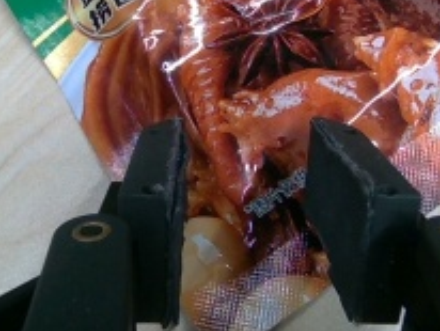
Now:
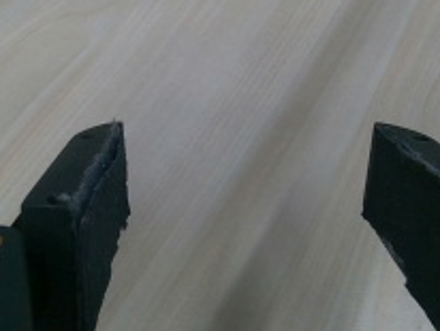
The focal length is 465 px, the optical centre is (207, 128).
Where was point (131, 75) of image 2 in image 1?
out of view
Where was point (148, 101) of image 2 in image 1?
out of view
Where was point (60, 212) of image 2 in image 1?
on the gripper
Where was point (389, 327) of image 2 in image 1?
out of view
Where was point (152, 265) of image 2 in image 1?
out of view
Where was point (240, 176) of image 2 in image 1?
out of view
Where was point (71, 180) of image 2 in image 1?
on the gripper
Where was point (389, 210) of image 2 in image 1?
on the gripper
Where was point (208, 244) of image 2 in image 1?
out of view
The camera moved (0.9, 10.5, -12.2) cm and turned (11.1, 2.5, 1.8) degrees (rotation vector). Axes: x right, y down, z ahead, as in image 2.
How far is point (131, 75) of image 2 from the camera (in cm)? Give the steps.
Same point in image 1: out of view, so can't triangulate
Depth ≈ 20.4 cm
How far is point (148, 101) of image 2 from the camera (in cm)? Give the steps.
Same point in image 1: out of view, so can't triangulate
Depth ≈ 19.6 cm
